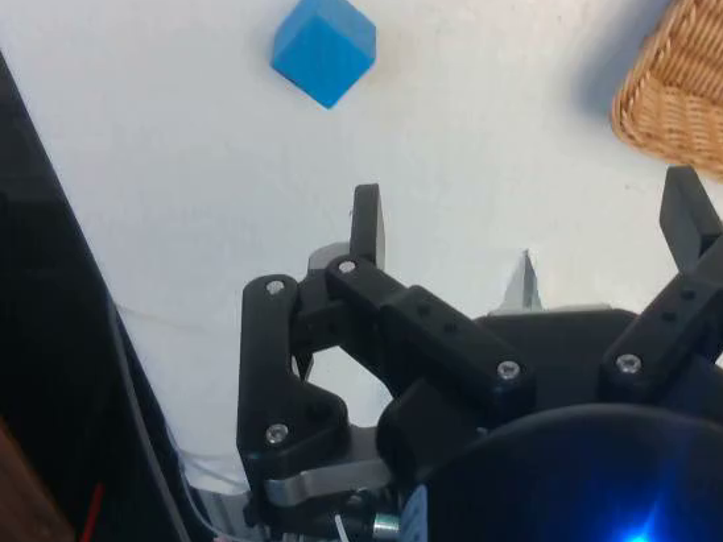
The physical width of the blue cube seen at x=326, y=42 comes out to seven centimetres.
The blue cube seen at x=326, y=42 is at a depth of fifty-one centimetres.
